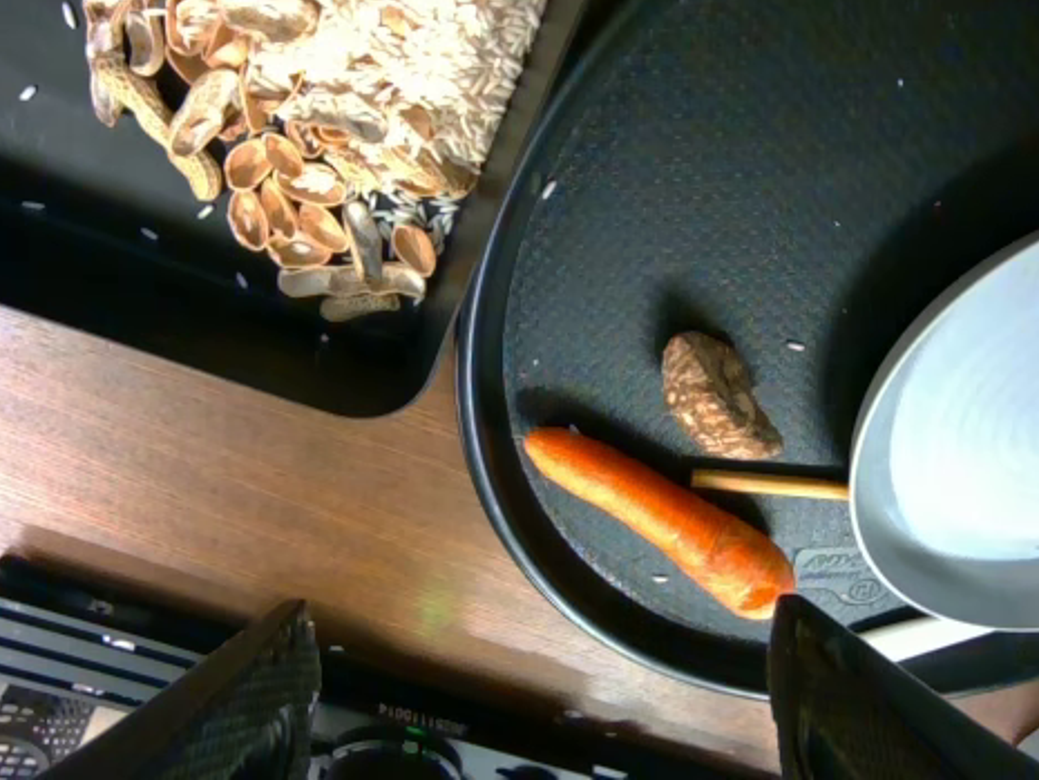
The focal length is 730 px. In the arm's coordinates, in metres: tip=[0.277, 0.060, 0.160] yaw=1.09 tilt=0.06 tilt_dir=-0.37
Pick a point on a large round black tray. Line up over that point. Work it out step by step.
Large round black tray: pixel (928, 112)
Spot straight below the gripper: (545, 229)
Gap right in the picture: about 0.119 m
Gap up in the picture: about 0.038 m
Picture right, in the arm's axes = (cos(yaw), sin(yaw)) = (cos(1.09), sin(1.09)) = (0.462, 0.887)
Picture up, in the arm's axes = (-sin(yaw), cos(yaw)) = (-0.887, 0.462)
Move = gap right * picture right + gap up * picture up = 0.119 * (0.462, 0.887) + 0.038 * (-0.887, 0.462) = (0.021, 0.123) m
Target = tip + move = (0.277, 0.060) + (0.021, 0.123) = (0.298, 0.183) m
Distance to move = sqrt(0.021^2 + 0.123^2) = 0.125 m
Lined up before moving (within 0.02 m)? 0.125 >= 0.02, so no
